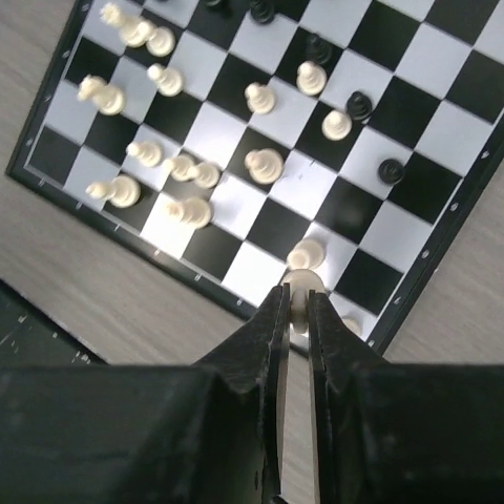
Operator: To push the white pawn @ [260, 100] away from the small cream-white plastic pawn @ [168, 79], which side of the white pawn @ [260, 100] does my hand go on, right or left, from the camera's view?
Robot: Left
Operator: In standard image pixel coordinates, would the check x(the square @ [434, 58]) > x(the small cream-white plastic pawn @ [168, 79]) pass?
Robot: Yes
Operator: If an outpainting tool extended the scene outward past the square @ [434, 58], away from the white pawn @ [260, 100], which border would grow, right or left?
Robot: Right
